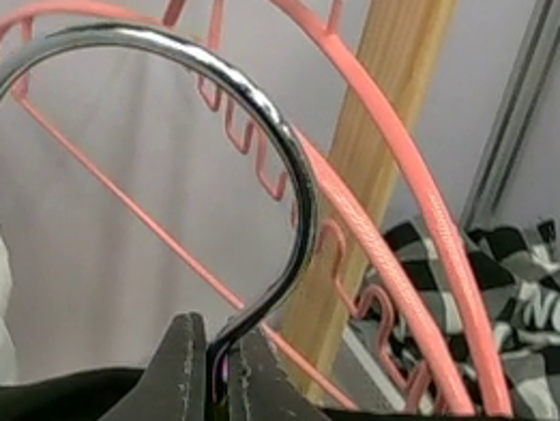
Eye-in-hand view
### How far is the point at <106, 256> from the point at <348, 346>, in cm? Write numbers in words.
Twenty-four centimetres.

### So how far away from us is the point at <106, 256> in this picture, in cm? Write numbers in words.
Seventy-six centimetres.

### Farther one, the point at <348, 346> or the point at <232, 35>?
The point at <348, 346>.

### Find the depth of the point at <207, 235>. [cm] Write numbers in words.
Eighty centimetres.

### Work out how far the point at <243, 263> is from the camera's viewpoint. [cm] Write numbers in words.
Eighty-five centimetres.

### From where the camera stands, is the point at <556, 310> or the point at <157, 5> closer?
The point at <157, 5>.

### Distance of the point at <243, 263> relative to the point at <207, 235>, in cm? Write numbers in words.
Seven centimetres.

### Q: distance between the point at <157, 5> and the point at <556, 310>, in cm? Write numbers in words.
Forty-five centimetres.

